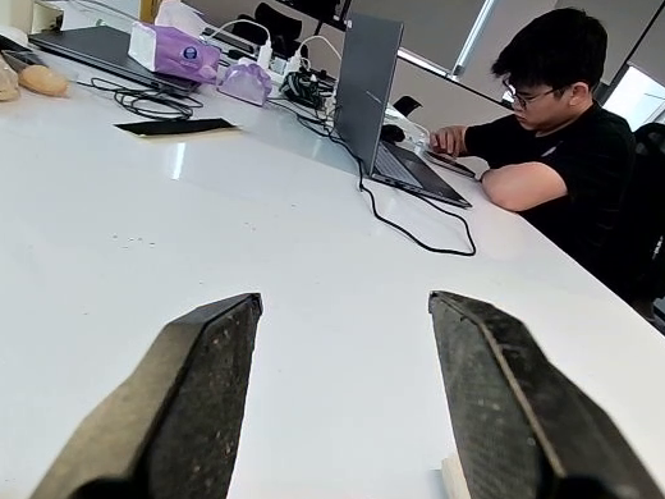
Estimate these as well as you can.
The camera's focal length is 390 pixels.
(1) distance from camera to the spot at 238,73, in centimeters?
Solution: about 82.8 cm
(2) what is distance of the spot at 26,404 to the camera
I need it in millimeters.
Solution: about 172 mm
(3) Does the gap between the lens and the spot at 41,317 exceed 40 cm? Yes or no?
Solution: no
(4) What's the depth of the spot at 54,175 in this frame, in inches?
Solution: about 13.4 in
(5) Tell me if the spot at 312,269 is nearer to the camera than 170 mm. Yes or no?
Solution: no
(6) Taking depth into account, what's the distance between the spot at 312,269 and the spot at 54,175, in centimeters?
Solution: about 23.5 cm
